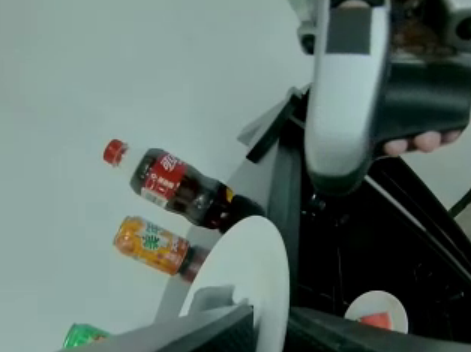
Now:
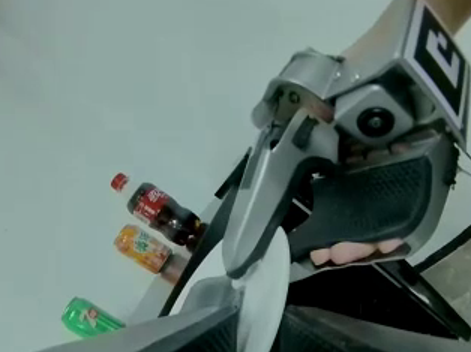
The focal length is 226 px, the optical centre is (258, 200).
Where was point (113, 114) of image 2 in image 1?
[88, 98]
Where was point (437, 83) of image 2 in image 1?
moved
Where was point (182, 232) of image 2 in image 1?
[213, 210]
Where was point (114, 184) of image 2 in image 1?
[108, 156]
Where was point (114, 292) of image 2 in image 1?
[121, 307]
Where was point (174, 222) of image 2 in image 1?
[201, 199]
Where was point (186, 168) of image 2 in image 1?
[181, 150]
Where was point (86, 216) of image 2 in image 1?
[70, 219]
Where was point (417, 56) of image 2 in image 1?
moved
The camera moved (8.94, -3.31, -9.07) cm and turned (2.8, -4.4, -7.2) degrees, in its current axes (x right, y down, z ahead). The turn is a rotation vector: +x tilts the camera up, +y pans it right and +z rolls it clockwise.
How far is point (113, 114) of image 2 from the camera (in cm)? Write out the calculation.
Match in image 1: (88, 98)
Lens distortion: too large to triangulate
Depth by eye: about 70.5 cm
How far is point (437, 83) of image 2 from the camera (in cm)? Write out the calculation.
Match in image 1: it moved, so can't triangulate
Depth by eye: about 7.9 cm
